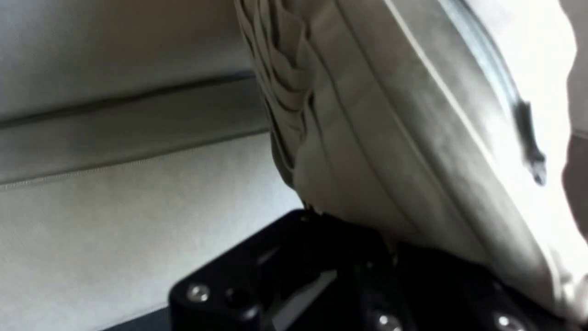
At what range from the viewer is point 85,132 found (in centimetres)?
31.1

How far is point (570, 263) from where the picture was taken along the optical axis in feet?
0.283

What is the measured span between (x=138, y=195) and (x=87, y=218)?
49 mm

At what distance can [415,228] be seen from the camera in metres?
0.101

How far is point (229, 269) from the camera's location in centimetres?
9.4

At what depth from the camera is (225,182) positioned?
14.64 inches

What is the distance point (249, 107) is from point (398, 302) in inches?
11.96

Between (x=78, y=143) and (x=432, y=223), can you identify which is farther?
(x=78, y=143)

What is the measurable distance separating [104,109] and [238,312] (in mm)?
298

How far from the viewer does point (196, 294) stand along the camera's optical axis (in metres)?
0.085

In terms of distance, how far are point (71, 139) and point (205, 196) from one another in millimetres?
135

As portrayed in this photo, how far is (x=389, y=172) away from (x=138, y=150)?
11.16 inches

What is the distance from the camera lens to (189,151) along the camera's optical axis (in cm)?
33.7

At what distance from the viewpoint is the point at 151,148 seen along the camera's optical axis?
0.324 meters

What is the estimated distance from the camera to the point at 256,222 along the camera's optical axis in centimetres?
42.6

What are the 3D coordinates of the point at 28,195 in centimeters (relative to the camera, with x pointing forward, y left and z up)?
(29.1, 23.1, -2.5)

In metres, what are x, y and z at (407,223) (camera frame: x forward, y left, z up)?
(0.102, -0.033, -0.017)

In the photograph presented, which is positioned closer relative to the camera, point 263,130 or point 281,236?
point 281,236

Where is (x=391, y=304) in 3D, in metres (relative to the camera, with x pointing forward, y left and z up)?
(0.073, -0.020, -0.030)

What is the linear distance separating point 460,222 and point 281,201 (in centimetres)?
34.2

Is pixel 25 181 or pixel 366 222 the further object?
pixel 25 181
